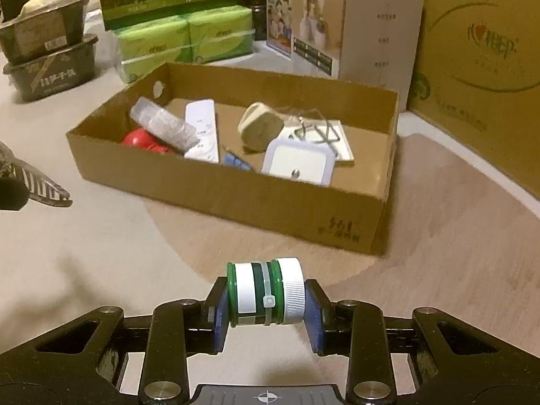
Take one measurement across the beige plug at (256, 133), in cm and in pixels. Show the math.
True size ≈ 5.8 cm
Edge pixels: (246, 151), (271, 107)
Apparent size = √((271 - 246)² + (151 - 107)²) = 51 px
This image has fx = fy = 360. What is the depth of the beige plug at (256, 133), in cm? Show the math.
Depth = focal length · true size / apparent size = 360 · 5.8 / 51 = 40.9 cm
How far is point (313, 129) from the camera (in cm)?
44.1
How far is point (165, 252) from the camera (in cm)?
30.5
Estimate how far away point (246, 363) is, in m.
0.231
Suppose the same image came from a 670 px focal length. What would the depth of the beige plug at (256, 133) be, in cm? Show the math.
Depth = focal length · true size / apparent size = 670 · 5.8 / 51 = 76.2 cm
